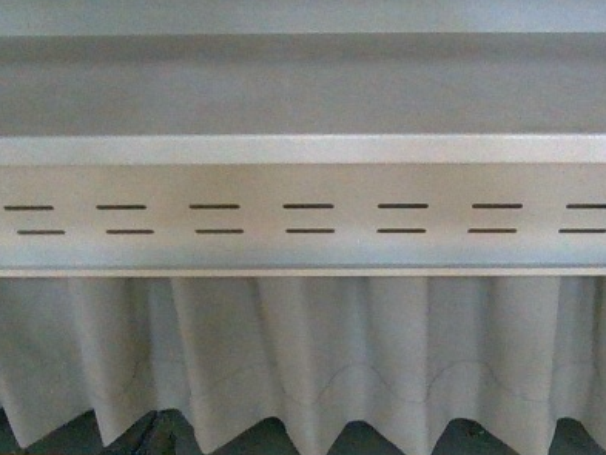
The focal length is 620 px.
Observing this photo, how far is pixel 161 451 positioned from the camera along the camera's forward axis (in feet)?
0.30

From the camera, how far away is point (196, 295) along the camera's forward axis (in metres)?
0.71

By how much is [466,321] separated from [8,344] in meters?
0.57

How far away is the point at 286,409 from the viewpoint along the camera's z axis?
75.1 centimetres

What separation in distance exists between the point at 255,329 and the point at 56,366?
0.26 m

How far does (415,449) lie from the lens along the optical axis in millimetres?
716

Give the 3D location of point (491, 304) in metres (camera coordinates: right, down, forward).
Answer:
(0.226, 0.093, 0.722)

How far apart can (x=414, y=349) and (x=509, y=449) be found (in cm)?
20.5

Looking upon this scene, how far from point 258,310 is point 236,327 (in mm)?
35

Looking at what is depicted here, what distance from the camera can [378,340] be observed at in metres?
0.74

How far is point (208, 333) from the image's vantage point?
2.417 feet

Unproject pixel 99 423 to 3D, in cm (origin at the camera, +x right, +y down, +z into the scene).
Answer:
(-25.9, 25.0, 77.9)

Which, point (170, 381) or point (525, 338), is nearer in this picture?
point (525, 338)

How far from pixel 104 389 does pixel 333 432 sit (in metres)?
0.28

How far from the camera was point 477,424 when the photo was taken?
0.79m

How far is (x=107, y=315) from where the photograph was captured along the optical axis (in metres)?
0.73

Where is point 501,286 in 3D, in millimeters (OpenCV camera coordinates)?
(226, 67, 683)

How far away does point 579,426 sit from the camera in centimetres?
77.1

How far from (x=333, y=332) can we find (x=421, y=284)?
12.7 centimetres
